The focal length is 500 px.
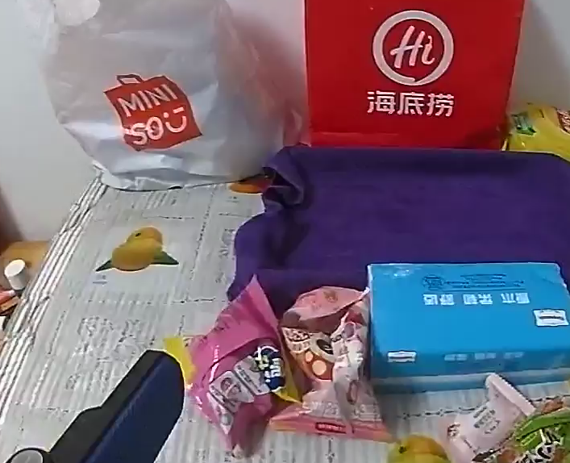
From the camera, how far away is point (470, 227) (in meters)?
0.475

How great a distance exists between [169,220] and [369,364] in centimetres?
29.5

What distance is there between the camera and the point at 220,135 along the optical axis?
524mm

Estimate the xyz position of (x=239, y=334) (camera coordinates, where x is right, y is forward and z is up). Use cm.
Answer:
(-3.2, 32.6, -6.8)

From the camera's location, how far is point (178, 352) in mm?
390

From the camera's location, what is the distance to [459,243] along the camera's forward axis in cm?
46.0

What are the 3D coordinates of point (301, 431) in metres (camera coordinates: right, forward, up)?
(0.007, 0.303, -0.128)

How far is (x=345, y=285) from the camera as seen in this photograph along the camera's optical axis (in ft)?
1.298

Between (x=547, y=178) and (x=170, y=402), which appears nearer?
(x=170, y=402)

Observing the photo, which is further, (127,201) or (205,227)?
(127,201)

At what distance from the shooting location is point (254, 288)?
14.88 inches

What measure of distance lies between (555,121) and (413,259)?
0.979ft

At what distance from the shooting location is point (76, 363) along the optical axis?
38.9 centimetres

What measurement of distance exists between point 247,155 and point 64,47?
236 mm

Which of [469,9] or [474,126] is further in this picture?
[474,126]

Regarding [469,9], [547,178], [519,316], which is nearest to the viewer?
[519,316]

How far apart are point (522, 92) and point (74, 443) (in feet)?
2.279

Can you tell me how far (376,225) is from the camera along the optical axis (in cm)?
49.4

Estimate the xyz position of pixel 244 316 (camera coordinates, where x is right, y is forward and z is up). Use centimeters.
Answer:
(-2.9, 34.2, -5.9)

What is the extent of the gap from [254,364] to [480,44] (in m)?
0.382

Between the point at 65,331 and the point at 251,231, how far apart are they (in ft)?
0.648

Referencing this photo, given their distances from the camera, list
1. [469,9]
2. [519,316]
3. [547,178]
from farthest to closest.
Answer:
1. [547,178]
2. [469,9]
3. [519,316]

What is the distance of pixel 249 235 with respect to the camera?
1.443 ft
